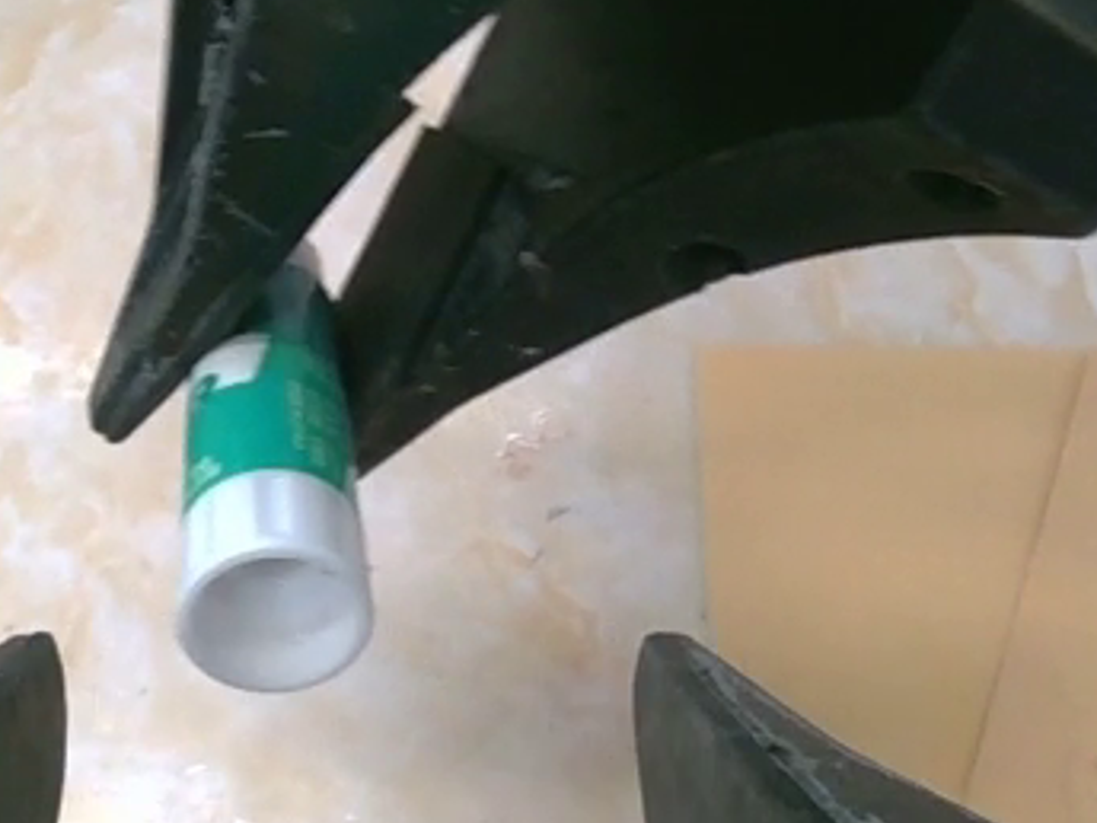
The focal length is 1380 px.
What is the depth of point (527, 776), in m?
0.301
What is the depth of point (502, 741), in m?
0.304
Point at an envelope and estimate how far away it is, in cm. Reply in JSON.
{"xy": [955, 534], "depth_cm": 31.4}
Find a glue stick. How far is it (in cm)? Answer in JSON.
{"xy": [279, 614], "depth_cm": 13.4}
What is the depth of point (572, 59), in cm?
15.1
